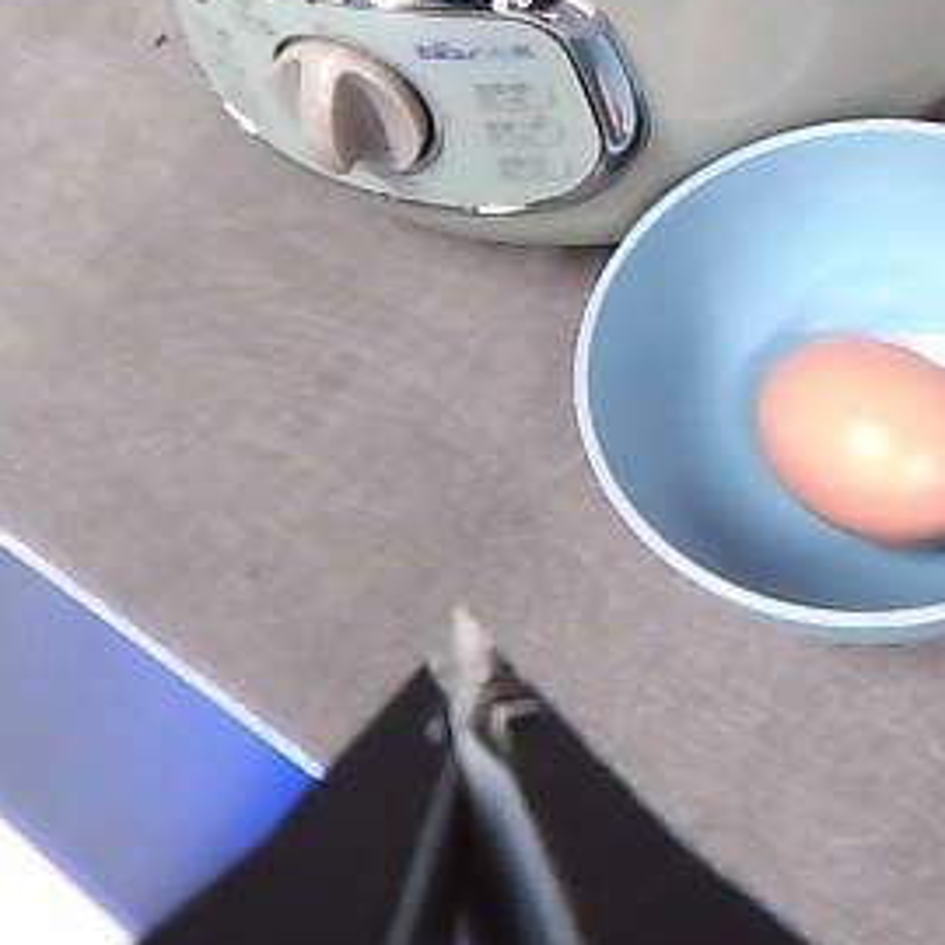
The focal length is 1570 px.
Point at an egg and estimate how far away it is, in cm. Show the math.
Position in the image: (880, 435)
Edges: (839, 527), (924, 358)
Size in the image = √((924 - 839)² + (527 - 358)²) = 189 px
True size ≈ 4.1 cm
Distance = focal length × true size / size in the image = 1570 × 4.1 / 189 = 34.1 cm
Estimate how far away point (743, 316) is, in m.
0.381
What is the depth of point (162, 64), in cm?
50.1
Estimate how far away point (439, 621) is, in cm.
38.5
